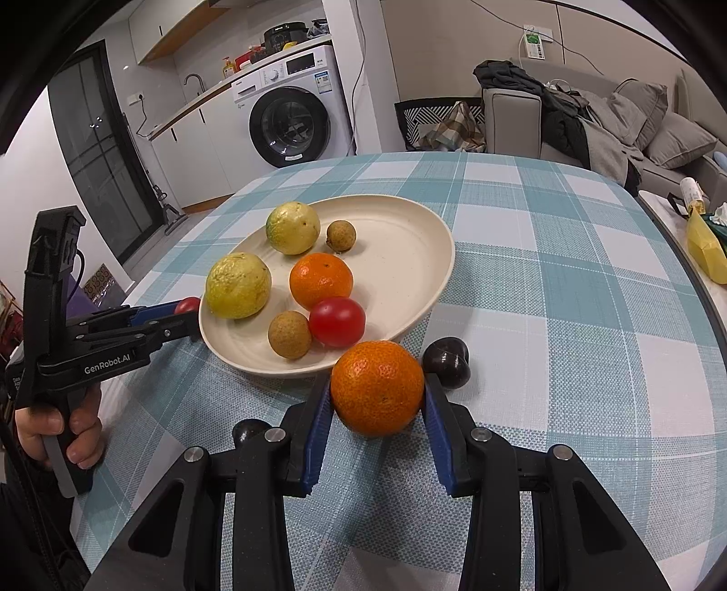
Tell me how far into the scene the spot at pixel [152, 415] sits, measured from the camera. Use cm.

15.4

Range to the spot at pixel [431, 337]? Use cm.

16.4

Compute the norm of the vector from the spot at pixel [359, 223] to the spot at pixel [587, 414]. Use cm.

24.6

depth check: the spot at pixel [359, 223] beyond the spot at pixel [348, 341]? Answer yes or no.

yes

